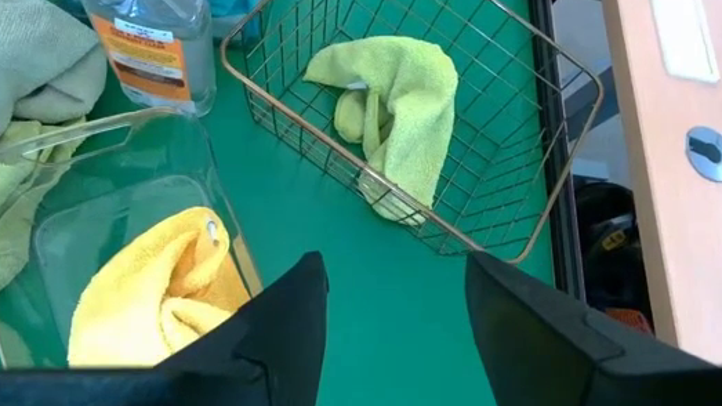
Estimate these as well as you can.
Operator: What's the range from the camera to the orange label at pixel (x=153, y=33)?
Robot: 31 cm
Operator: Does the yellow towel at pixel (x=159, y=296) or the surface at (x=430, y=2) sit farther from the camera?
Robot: The surface at (x=430, y=2)
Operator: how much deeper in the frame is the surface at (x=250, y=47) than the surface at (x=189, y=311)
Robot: 17 cm
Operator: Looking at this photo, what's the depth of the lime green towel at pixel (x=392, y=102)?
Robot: 41 cm
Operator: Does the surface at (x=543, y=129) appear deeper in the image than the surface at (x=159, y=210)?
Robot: Yes
